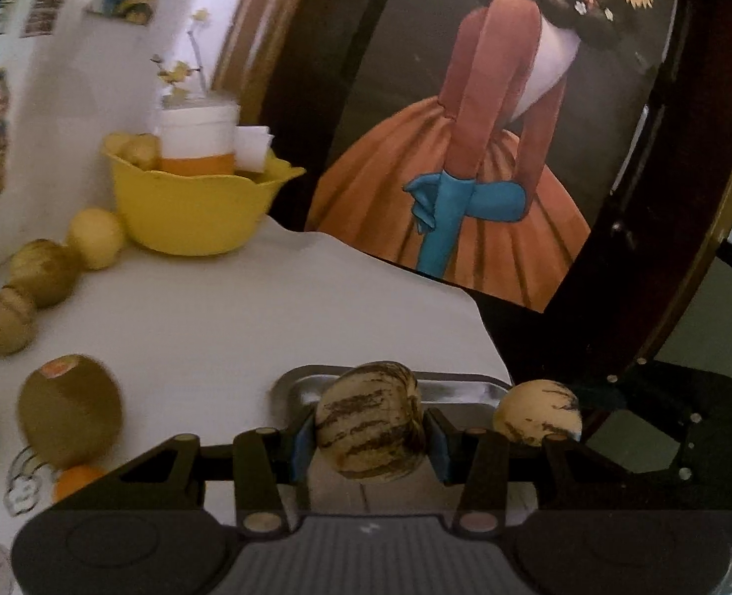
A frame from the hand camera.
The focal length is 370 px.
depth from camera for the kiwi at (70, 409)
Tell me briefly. Close to 12.0 cm.
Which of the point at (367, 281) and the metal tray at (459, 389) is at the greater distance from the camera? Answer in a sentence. The point at (367, 281) is farther.
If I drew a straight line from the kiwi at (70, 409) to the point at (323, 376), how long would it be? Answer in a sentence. That's roughly 16.7 cm.
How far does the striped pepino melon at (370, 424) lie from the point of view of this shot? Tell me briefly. 12.6 cm.
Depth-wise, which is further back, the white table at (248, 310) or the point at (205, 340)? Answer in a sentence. I'd go with the white table at (248, 310).
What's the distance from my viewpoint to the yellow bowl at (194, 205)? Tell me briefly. Maybe 28.6 cm.
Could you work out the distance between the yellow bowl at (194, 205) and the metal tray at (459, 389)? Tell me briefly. 27.1 cm or so.
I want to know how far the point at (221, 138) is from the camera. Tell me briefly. Estimated at 30.9 cm.
